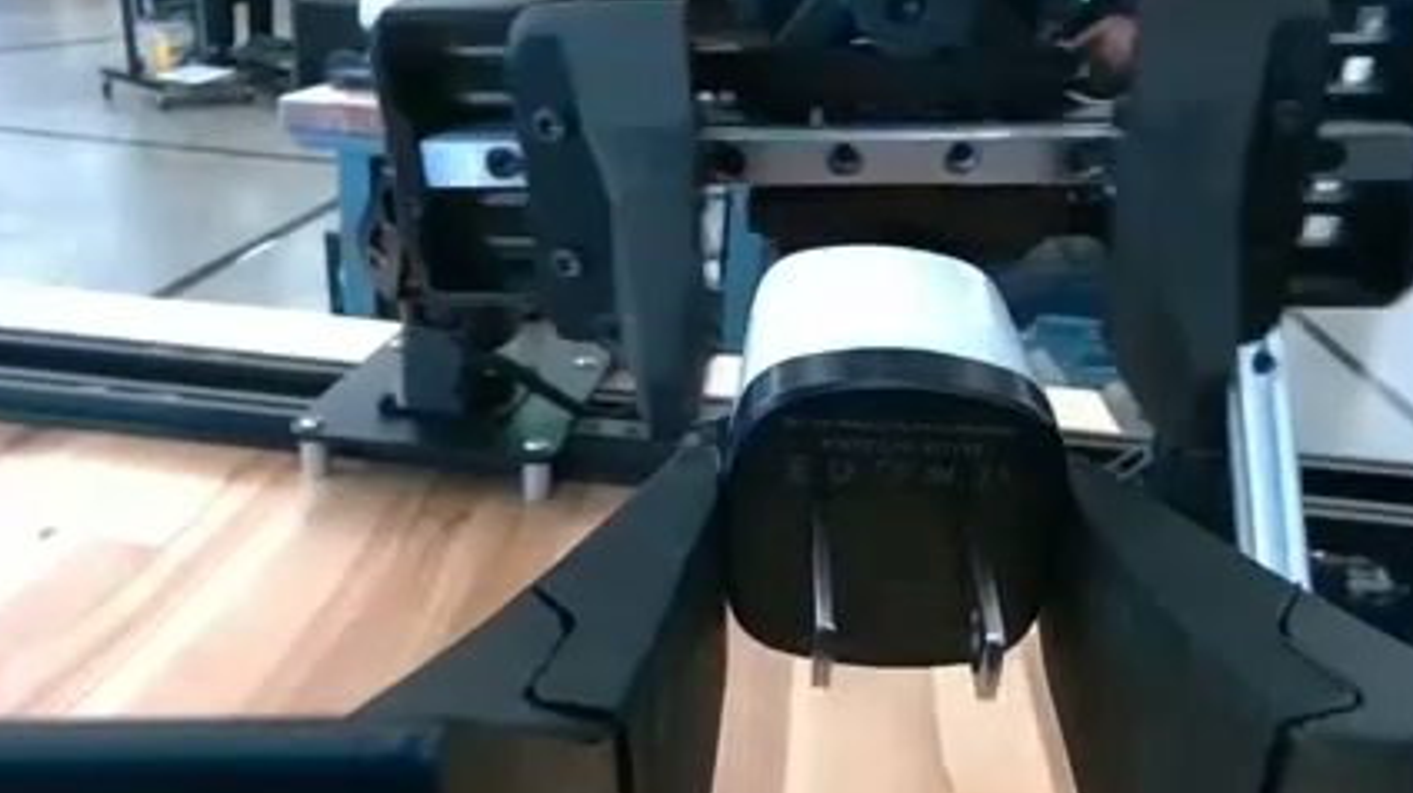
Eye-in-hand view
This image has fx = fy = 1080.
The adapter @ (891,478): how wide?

About 3 cm across.

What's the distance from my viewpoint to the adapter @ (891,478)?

About 9 cm.

